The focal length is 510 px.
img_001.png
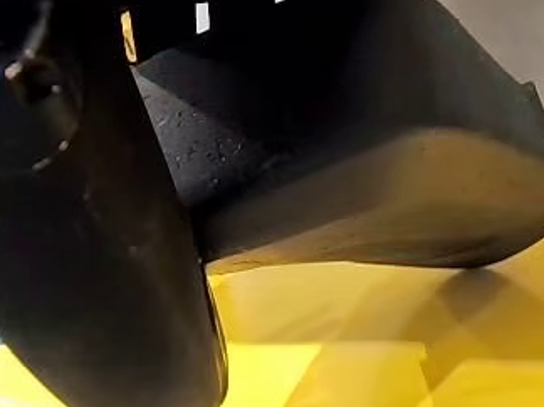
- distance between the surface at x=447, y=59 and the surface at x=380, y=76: 1.9 centimetres
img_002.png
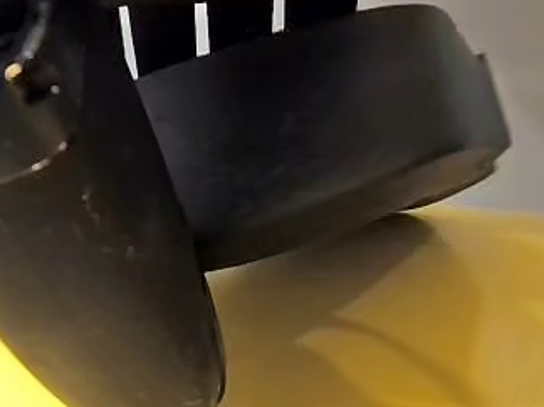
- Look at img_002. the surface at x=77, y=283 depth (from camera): 6.4 centimetres
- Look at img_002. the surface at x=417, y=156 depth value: 11.4 centimetres
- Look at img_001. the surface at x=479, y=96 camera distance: 9.8 centimetres
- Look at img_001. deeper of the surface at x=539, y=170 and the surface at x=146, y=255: The surface at x=539, y=170
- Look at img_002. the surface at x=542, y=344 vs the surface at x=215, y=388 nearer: The surface at x=215, y=388
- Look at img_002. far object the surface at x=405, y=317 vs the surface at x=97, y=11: The surface at x=405, y=317
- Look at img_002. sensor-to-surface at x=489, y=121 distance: 13.7 centimetres
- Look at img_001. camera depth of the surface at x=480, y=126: 9.7 centimetres
